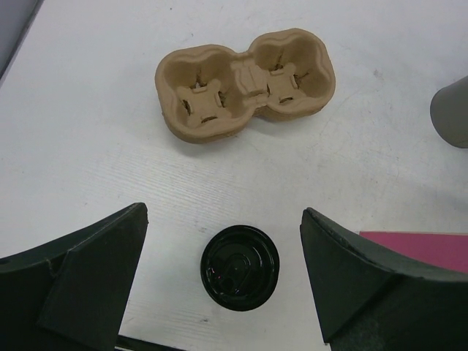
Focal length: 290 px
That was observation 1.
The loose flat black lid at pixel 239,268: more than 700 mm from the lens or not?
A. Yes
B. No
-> B. No
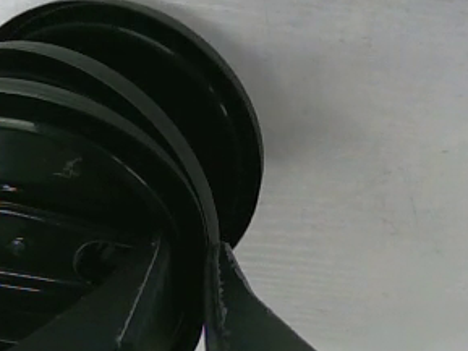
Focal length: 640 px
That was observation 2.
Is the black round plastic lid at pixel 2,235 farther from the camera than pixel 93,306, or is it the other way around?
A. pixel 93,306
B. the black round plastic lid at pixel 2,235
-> B. the black round plastic lid at pixel 2,235
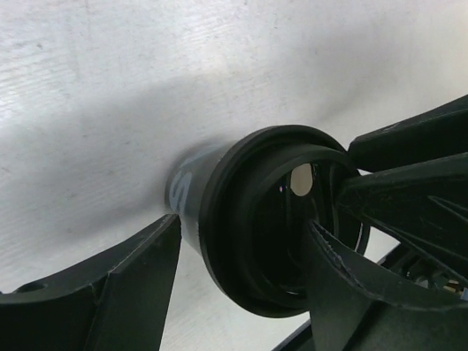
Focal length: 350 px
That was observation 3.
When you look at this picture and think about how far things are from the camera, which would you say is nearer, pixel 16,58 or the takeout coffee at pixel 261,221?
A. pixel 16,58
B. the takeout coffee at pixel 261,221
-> B. the takeout coffee at pixel 261,221
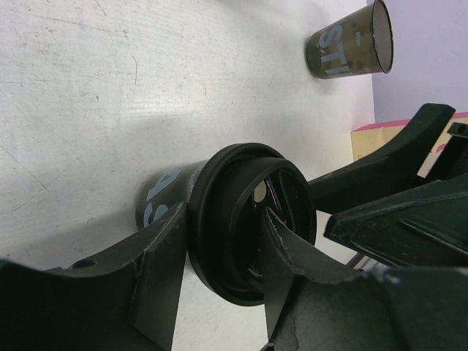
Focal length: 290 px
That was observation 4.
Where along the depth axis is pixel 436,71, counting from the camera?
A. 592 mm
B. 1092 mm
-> A. 592 mm
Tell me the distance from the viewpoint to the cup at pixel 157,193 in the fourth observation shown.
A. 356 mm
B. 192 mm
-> B. 192 mm
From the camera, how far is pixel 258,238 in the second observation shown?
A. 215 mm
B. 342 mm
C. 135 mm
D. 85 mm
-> A. 215 mm
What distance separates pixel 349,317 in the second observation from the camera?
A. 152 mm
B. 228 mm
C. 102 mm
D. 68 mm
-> B. 228 mm
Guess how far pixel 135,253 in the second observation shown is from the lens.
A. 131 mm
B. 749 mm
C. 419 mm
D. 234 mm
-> A. 131 mm
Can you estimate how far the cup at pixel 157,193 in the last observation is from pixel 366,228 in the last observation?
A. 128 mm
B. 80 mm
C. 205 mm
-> A. 128 mm
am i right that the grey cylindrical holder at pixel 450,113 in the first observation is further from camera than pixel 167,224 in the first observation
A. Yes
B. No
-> A. Yes
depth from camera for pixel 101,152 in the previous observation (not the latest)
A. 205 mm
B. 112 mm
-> A. 205 mm
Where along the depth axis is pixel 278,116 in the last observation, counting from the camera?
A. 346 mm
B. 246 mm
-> A. 346 mm
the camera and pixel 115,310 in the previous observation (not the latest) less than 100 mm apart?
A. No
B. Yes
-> B. Yes
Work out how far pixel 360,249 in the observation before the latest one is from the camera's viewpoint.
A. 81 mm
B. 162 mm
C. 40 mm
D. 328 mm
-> B. 162 mm
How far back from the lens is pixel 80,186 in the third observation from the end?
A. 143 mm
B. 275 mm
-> A. 143 mm
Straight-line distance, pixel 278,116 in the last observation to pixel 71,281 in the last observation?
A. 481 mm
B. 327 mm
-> B. 327 mm
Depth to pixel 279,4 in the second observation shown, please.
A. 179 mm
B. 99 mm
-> A. 179 mm
